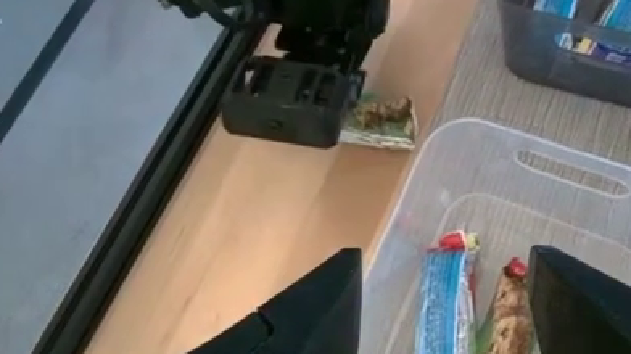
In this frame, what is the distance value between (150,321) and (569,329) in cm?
31.3

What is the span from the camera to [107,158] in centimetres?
148.2

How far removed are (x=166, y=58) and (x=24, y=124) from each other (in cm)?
46.0

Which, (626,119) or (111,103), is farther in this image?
(111,103)

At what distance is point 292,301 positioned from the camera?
0.257 feet

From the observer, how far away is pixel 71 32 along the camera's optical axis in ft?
5.626

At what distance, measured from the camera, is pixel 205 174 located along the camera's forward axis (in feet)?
1.236

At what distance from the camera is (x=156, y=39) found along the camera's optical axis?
1596mm

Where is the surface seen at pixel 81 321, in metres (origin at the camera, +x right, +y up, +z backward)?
(-0.147, -0.092, -0.351)

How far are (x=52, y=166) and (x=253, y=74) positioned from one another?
57.50 inches

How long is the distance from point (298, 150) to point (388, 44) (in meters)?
0.102

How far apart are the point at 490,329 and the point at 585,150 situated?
128 mm

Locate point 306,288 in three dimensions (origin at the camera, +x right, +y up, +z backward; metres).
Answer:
(-0.001, -0.018, -0.083)

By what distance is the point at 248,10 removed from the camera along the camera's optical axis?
26.9 cm

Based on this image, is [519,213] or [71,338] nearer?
[519,213]

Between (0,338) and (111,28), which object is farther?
(111,28)

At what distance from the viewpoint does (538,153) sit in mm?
242

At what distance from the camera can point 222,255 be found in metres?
0.350

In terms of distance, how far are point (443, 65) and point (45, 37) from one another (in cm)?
170.3

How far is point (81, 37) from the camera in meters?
1.692

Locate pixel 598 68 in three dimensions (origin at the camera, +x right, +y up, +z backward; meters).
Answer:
(0.162, 0.062, -0.280)

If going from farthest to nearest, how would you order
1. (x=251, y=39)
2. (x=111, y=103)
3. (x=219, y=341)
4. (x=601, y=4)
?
(x=111, y=103)
(x=251, y=39)
(x=601, y=4)
(x=219, y=341)

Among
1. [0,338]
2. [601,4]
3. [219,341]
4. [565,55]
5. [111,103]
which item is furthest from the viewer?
[111,103]
